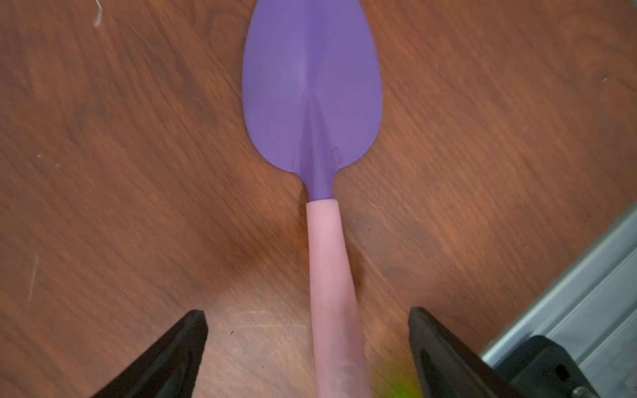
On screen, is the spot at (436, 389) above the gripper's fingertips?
No
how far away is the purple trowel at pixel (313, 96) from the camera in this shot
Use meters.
0.123 m
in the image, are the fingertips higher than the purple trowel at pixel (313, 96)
No
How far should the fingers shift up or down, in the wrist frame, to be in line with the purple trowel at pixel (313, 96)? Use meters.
Up by 0.079 m
